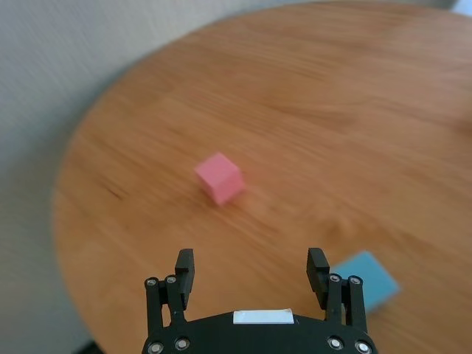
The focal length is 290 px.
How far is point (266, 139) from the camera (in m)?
0.32
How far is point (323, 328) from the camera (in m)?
0.10
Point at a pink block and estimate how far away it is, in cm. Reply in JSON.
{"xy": [220, 178], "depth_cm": 25.5}
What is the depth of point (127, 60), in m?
0.47
